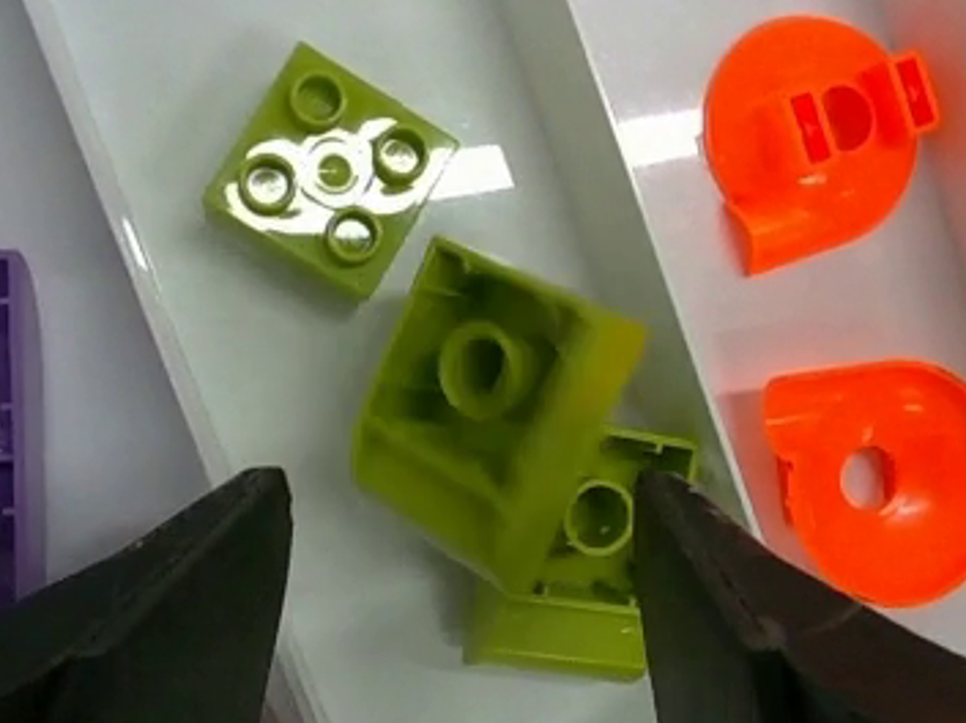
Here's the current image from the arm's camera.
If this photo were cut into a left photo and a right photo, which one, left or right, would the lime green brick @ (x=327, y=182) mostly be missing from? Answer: right
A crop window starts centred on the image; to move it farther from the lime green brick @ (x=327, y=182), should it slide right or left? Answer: right
